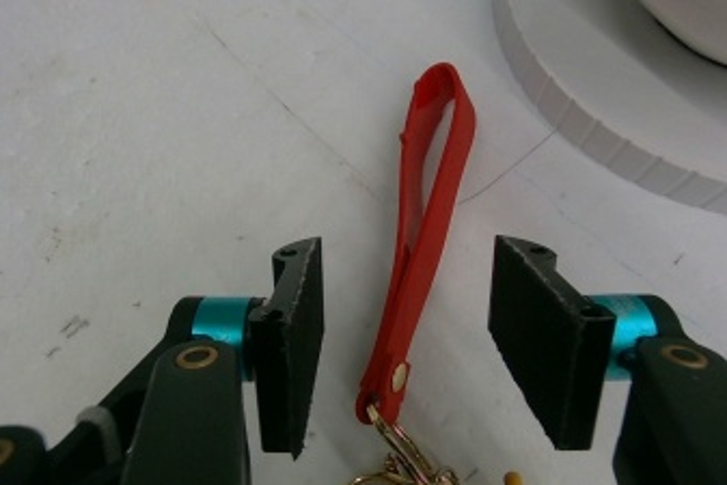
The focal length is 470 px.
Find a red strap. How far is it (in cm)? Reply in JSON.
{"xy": [439, 89], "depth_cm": 15.4}
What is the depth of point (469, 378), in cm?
13.2
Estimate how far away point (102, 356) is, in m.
0.141
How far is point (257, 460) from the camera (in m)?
0.129
